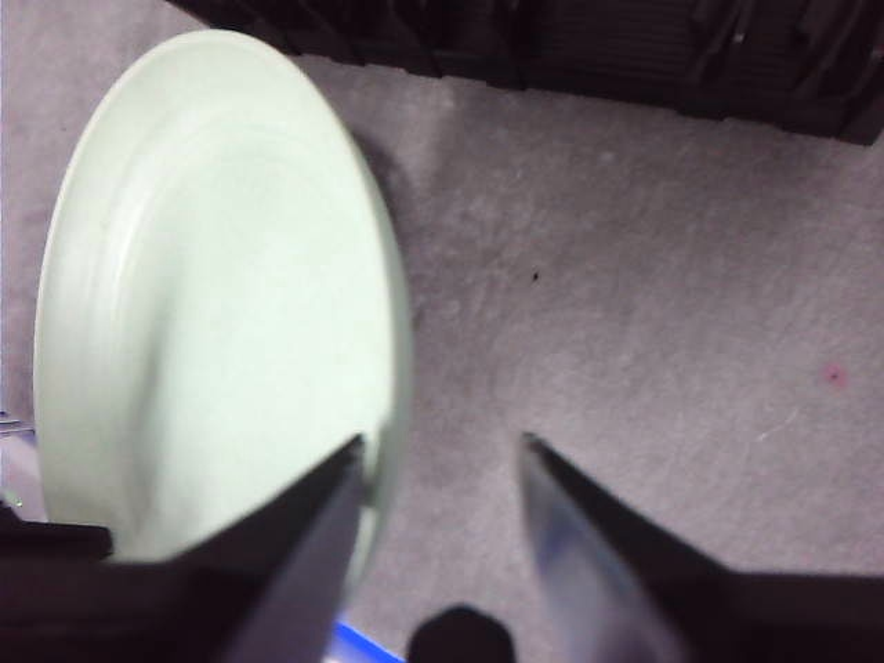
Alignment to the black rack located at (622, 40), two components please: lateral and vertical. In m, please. 0.094 meters to the right and 0.096 meters up
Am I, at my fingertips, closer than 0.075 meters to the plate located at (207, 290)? no
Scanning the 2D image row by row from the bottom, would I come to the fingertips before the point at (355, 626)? no
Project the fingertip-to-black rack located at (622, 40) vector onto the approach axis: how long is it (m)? 0.262 meters
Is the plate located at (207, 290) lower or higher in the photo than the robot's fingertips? higher
